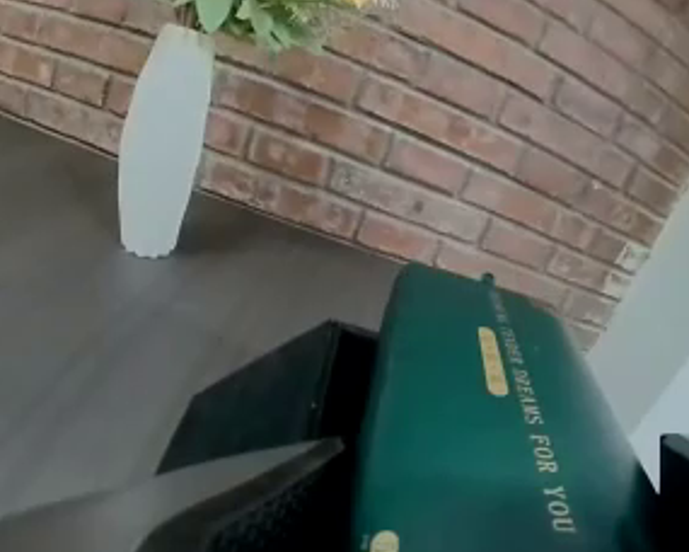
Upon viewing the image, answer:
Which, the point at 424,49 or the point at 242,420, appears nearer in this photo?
the point at 242,420

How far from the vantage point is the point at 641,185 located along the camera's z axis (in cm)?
42.7

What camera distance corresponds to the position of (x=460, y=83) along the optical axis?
429 millimetres

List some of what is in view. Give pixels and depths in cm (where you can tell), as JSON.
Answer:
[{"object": "packet", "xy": [491, 485]}, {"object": "vase", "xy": [165, 144]}, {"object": "black container", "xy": [259, 395], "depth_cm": 19.0}]

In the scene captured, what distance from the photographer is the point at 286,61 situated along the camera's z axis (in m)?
0.459

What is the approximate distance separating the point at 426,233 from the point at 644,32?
445 mm

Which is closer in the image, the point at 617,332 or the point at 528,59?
the point at 528,59

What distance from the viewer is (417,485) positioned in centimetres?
8.0

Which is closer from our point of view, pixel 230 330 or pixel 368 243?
pixel 230 330

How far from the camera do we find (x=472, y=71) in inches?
16.52

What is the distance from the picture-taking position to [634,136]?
0.401 metres

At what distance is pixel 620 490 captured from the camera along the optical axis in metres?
0.064

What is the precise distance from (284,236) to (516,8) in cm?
42.6

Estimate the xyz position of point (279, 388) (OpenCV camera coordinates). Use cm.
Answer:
(-3.3, 5.3, 18.3)

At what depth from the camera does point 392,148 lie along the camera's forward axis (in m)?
0.482

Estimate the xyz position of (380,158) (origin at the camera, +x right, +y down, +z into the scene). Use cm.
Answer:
(4.3, -15.8, 49.0)

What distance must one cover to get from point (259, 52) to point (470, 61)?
27.2 centimetres

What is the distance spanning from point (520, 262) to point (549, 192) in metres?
0.120
